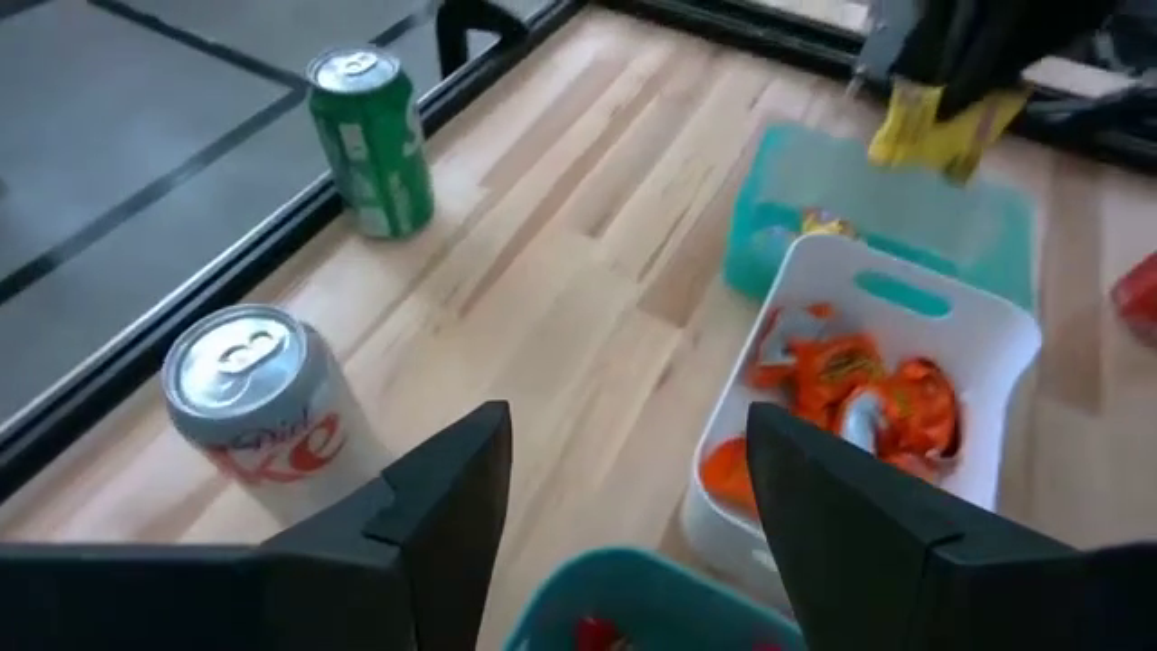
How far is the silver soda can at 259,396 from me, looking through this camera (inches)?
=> The depth of the silver soda can at 259,396 is 8.7in.
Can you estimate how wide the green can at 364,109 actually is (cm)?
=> From the image, the width of the green can at 364,109 is estimated at 6.1cm.
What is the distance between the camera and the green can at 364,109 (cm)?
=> From the lens, the green can at 364,109 is about 34.6cm away.
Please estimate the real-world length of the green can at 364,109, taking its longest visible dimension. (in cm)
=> In real life, the green can at 364,109 is about 12.5cm long.
